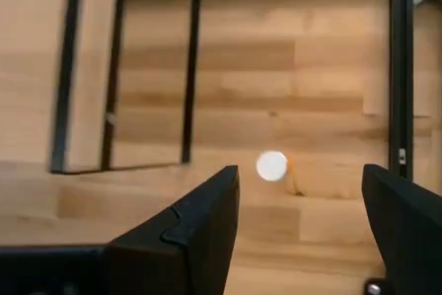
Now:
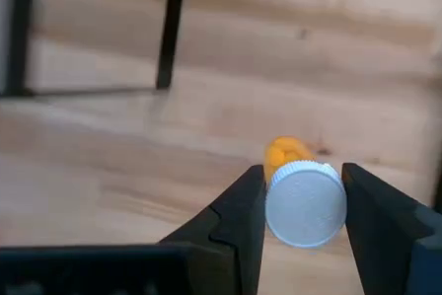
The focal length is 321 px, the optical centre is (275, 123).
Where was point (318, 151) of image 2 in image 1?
[294, 193]
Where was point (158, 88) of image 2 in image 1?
[182, 162]
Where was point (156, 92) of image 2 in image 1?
[181, 164]
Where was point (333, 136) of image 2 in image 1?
[303, 181]
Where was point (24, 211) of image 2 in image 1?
hidden
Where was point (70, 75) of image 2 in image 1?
[127, 161]
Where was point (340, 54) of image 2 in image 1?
[299, 123]
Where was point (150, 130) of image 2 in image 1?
[179, 192]
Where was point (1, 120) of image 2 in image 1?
[86, 196]
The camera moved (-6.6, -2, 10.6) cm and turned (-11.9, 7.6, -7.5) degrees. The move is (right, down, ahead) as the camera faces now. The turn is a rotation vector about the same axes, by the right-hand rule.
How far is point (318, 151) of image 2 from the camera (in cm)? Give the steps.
Match in image 1: (294, 193)
Lens distortion: small
Corrected for the turn = (294, 193) rotated by (11.9, -7.6, 7.5) degrees = (247, 124)
Shift in x = 247 - 318 = -71 px
Pixels from centre = 247 - 275 = -28 px
Depth = (focal length × move right - pixels from centre × move ahead) / shift = (321 × (-6.6) - (-28) × 10.6) / (-71) = (-2118.6 - (-296.8)) / (-71) = -1821.8 / (-71) = 25.7 cm
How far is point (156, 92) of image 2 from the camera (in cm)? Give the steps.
Match in image 1: (181, 164)
Lens distortion: small
Corrected for the turn = (181, 164) rotated by (11.9, -7.6, 7.5) degrees = (132, 81)
Shift in x = 132 - 156 = -24 px
Pixels from centre = 132 - 275 = -143 px
Depth = (focal length × move right - pixels from centre × move ahead) / shift = (321 × (-6.6) - (-143) × 10.6) / (-24) = (-2118.6 - (-1515.8)) / (-24) = -602.8 / (-24) = 25.1 cm
